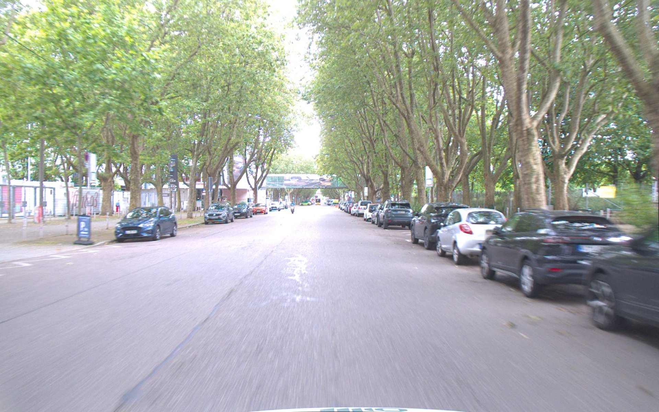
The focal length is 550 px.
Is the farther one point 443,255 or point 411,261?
point 443,255

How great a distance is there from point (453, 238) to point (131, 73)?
53.2ft

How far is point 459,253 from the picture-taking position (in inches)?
605

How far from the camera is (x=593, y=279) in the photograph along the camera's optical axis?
7.63m

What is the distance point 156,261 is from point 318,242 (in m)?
8.13

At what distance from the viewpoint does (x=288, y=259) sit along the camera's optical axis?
50.6 feet

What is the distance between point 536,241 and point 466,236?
5297mm

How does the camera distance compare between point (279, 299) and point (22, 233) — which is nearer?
point (279, 299)

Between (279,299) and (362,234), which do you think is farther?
(362,234)

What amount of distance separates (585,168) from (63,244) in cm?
4552

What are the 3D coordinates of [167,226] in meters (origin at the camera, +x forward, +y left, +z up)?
(25.74, 7.77, -1.04)

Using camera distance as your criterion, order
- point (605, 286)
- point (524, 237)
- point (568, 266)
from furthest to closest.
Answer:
1. point (524, 237)
2. point (568, 266)
3. point (605, 286)

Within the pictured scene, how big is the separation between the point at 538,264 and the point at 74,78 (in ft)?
64.4

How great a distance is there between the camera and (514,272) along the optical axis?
1077cm

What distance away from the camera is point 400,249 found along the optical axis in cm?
1965

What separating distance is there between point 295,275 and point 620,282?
6.71 meters

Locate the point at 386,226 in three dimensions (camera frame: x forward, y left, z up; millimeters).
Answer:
(33392, -3144, -1349)

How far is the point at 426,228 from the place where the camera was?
20628 mm

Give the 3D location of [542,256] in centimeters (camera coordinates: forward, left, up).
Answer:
(944, -354, -87)

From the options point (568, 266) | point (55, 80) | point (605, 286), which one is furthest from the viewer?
point (55, 80)

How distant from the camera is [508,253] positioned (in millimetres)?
11057

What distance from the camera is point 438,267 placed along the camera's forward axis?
14.5 meters

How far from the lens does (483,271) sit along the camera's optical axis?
41.9ft
